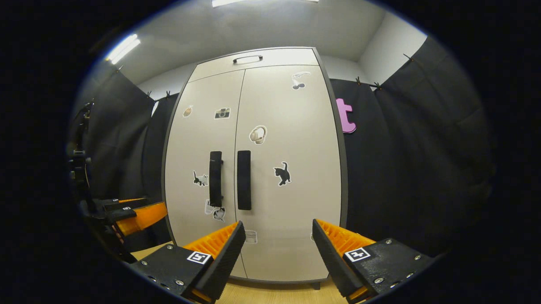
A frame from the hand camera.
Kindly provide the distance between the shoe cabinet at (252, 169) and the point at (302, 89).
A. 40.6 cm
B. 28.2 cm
B.
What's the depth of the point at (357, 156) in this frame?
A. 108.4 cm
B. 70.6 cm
B.
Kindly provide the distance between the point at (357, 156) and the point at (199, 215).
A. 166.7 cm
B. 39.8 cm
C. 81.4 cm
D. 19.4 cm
C.
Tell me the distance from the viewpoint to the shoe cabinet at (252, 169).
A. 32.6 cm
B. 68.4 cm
A.
